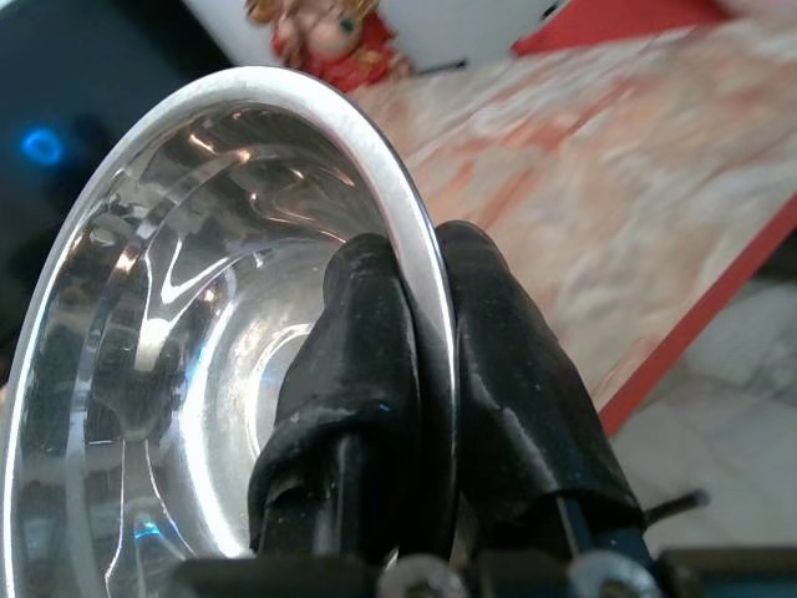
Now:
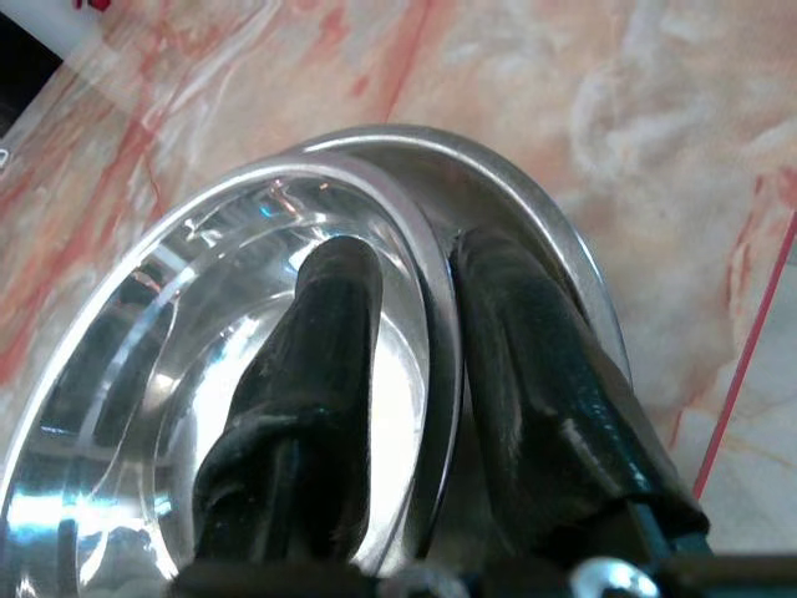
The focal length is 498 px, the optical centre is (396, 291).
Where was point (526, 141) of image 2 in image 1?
[541, 285]
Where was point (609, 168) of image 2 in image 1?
[574, 312]
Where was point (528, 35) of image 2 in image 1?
[569, 218]
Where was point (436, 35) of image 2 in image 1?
[522, 201]
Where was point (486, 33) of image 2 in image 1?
[548, 209]
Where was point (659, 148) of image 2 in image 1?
[602, 308]
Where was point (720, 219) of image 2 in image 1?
[611, 355]
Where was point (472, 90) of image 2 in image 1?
[527, 244]
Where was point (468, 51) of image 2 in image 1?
[534, 218]
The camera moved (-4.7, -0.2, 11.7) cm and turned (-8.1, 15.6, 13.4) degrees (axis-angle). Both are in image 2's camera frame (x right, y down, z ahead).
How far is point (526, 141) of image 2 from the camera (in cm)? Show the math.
Same point in image 1: (541, 285)
Lens distortion: small
Corrected for the turn = (541, 285) rotated by (8.1, -15.6, -13.4) degrees = (390, 199)
Disparity in x = 390 − 526 = -136 px
Pixels from centre = 390 − 396 = -6 px
Depth = (focal length × move right − pixels from centre × move ahead) ÷ disparity = (498 × (-4.7) − (-6) × 11.7) ÷ (-136) = (-2340.6 − (-70.2)) ÷ (-136) = -2270.4 ÷ (-136) = 16.7 cm
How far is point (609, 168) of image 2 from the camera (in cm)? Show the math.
Same point in image 1: (574, 312)
Lens distortion: small
Corrected for the turn = (574, 312) rotated by (8.1, -15.6, -13.4) degrees = (425, 218)
Disparity in x = 425 − 609 = -184 px
Pixels from centre = 425 − 396 = 29 px
Depth = (focal length × move right − pixels from centre × move ahead) ÷ disparity = (498 × (-4.7) − 29 × 11.7) ÷ (-184) = (-2340.6 − 339.3) ÷ (-184) = -2679.9 ÷ (-184) = 14.6 cm
